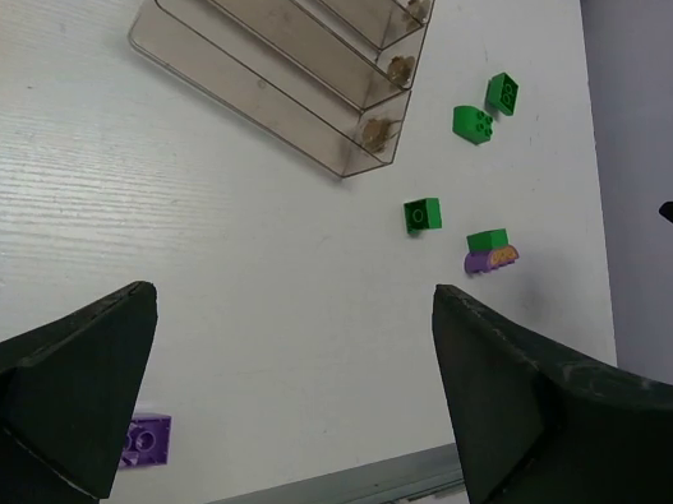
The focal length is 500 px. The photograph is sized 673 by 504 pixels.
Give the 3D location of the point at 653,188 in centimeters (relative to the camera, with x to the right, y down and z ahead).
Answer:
(49.8, -10.1, 80.7)

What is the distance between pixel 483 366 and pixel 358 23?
1.594ft

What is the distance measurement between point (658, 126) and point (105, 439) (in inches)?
36.26

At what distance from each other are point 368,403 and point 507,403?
1.311 feet

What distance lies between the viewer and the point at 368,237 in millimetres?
497

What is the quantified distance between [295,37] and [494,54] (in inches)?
12.89

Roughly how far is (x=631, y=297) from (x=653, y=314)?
3.9 centimetres

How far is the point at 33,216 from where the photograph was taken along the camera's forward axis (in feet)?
1.041

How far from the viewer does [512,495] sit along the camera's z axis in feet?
0.304

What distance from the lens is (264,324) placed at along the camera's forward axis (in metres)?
0.417

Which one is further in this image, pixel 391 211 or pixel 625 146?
pixel 625 146

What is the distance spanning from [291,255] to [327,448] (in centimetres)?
17.2

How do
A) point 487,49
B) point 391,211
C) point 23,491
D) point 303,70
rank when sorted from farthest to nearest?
1. point 487,49
2. point 391,211
3. point 303,70
4. point 23,491

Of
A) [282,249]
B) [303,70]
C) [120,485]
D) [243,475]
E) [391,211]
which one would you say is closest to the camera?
[120,485]

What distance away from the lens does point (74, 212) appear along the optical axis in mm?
333

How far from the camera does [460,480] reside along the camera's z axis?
54.6 centimetres

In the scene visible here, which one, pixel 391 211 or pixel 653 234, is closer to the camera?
pixel 391 211

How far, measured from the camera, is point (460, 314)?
0.405 ft

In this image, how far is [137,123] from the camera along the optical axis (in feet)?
1.201

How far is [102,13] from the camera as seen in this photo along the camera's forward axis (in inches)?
14.04

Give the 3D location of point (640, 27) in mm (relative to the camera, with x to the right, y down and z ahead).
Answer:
(496, -368, 828)

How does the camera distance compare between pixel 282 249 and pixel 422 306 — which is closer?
pixel 282 249

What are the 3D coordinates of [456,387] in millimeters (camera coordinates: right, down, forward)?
(30, 33, 126)
